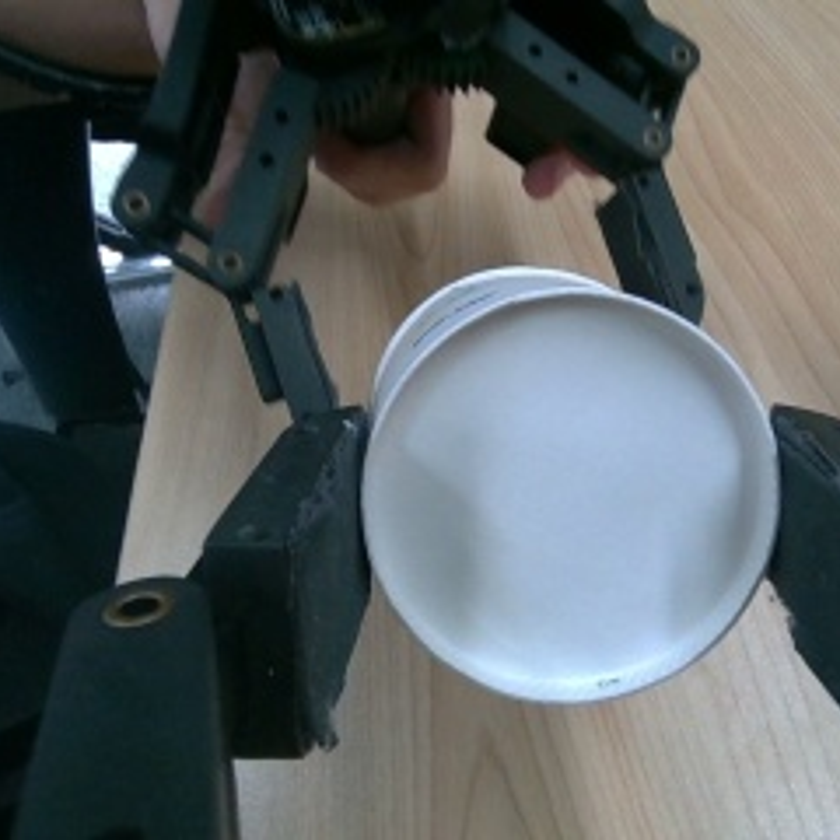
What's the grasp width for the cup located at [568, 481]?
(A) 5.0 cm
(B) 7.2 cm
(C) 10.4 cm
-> (A)
